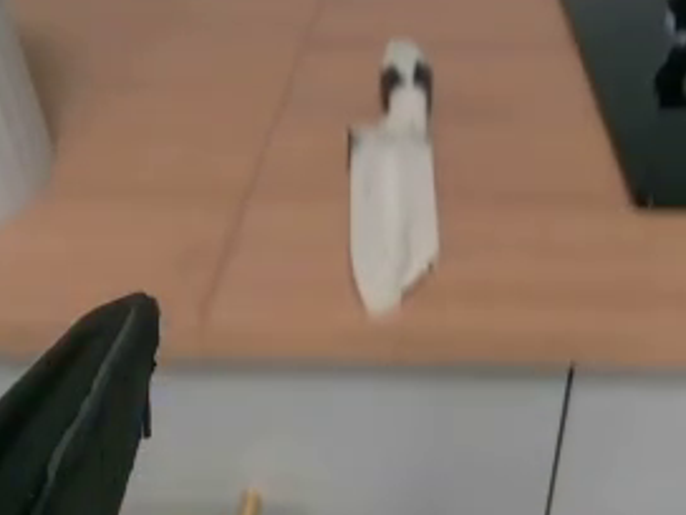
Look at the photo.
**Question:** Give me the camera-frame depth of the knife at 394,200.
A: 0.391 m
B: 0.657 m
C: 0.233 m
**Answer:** A

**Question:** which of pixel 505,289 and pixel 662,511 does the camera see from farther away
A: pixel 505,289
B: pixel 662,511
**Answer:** B

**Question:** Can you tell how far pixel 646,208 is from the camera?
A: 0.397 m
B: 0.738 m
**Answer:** A

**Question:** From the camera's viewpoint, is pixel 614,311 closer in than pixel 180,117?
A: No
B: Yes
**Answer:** B

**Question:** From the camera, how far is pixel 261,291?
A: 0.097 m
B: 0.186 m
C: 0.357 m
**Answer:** C

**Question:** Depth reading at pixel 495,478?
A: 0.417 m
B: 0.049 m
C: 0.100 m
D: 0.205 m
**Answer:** A

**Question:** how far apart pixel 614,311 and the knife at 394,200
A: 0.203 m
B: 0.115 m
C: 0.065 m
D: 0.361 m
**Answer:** B

